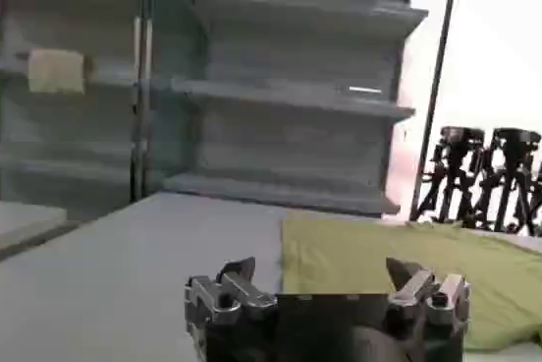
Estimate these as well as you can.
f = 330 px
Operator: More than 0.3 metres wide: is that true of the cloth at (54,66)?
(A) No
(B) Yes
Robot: A
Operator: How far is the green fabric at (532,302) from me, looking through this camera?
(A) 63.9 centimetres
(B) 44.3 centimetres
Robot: B
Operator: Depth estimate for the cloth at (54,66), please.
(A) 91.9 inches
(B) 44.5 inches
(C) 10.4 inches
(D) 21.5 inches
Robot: B
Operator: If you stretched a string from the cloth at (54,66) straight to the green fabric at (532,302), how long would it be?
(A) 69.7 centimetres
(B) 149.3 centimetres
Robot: B
